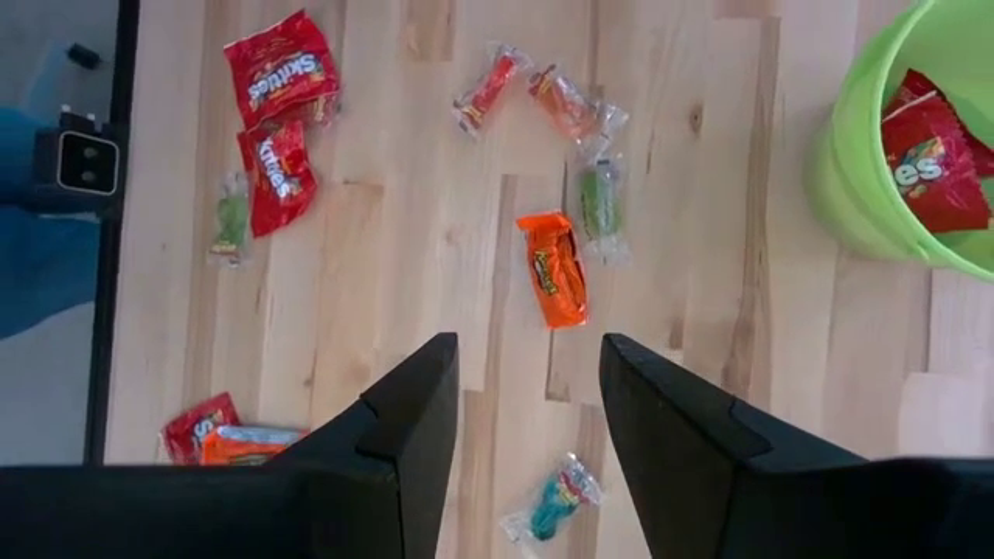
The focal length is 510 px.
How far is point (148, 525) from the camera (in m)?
0.034
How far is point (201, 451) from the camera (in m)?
0.386
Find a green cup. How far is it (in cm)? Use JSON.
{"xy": [937, 41], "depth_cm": 26.0}
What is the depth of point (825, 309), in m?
0.318
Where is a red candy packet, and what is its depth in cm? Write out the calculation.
Location: (284, 72)
Endpoints: (237, 94), (333, 59)
Size in the image = sqrt((333 - 237)**2 + (94 - 59)**2) = 102 px
Actual size ~ 8.1 cm
Depth = focal length * actual size / size in the image = 510 * 8.1 / 102 = 40.5 cm
